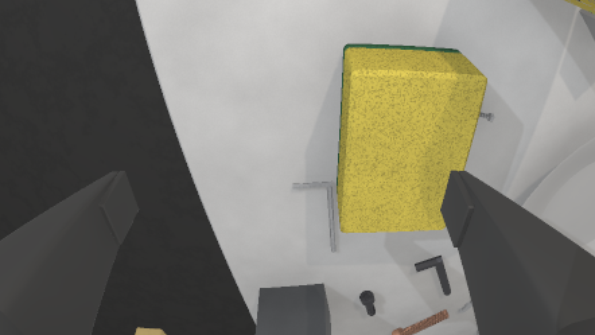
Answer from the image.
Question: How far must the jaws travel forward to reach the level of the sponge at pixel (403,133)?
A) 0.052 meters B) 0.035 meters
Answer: A)

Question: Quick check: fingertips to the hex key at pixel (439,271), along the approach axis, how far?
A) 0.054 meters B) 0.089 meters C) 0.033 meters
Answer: B)

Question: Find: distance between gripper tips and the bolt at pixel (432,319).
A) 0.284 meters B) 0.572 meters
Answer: A)

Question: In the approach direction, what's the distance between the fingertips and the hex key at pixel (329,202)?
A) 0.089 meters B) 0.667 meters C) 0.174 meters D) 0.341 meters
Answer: A)

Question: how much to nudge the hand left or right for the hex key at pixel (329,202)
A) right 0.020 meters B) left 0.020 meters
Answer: A)

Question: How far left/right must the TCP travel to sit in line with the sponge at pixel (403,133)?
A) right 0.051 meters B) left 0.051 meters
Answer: A)

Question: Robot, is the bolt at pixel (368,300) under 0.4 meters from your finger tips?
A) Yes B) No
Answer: A)

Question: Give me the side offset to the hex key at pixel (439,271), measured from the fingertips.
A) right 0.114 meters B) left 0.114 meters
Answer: A)

